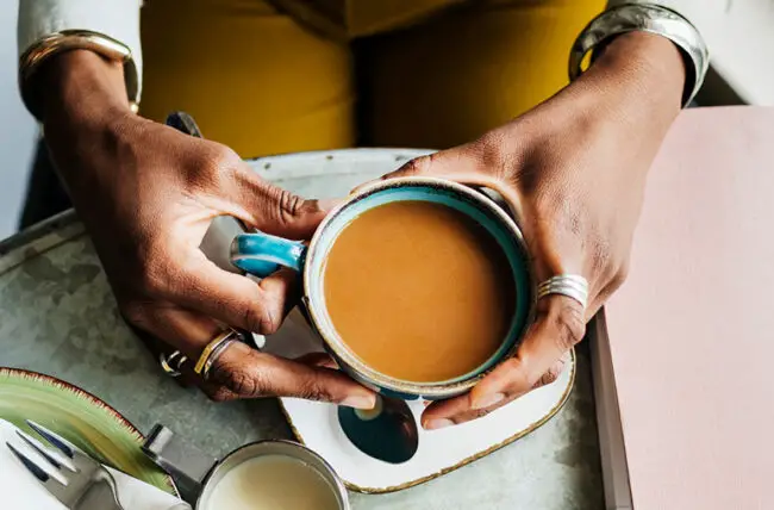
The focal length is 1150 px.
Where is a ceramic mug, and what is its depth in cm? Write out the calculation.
Pixel: (348, 211)
Endpoints: (231, 259), (534, 285)
Size in pixels = sqrt((534 - 231)^2 + (285 - 259)^2) = 304 px
True size ≈ 11.2 cm
Depth = focal length * true size / size in pixels = 1150 * 11.2 / 304 = 42.4 cm
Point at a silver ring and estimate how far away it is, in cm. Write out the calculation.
Pixel: (566, 287)
Endpoints: (537, 286), (587, 290)
Size in pixels = sqrt((587 - 537)^2 + (290 - 286)^2) = 50 px
True size ≈ 1.9 cm
Depth = focal length * true size / size in pixels = 1150 * 1.9 / 50 = 43.7 cm
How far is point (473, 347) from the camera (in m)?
0.423
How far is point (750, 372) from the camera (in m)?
0.496
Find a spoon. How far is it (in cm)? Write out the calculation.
Pixel: (382, 429)
Endpoints: (338, 415), (418, 442)
Size in pixels = sqrt((418 - 338)^2 + (442 - 415)^2) = 84 px
True size ≈ 3.6 cm
Depth = focal length * true size / size in pixels = 1150 * 3.6 / 84 = 49.3 cm
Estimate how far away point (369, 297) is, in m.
0.430
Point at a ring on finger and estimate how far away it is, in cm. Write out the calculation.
Pixel: (214, 350)
Endpoints: (197, 373), (233, 329)
Size in pixels = sqrt((233 - 197)^2 + (373 - 329)^2) = 57 px
True size ≈ 2.3 cm
Depth = focal length * true size / size in pixels = 1150 * 2.3 / 57 = 46.4 cm
